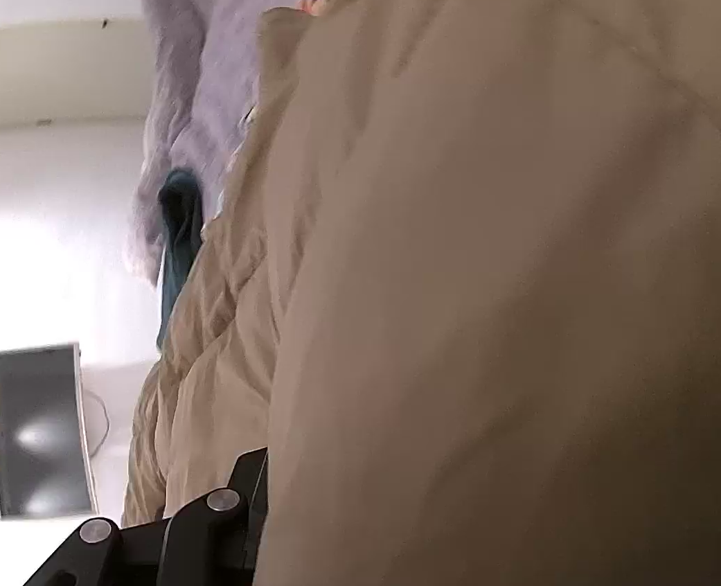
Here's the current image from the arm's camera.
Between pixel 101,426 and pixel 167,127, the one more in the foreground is pixel 167,127.
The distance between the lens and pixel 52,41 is 1.62 m.
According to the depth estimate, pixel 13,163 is 1.93 m from the camera.
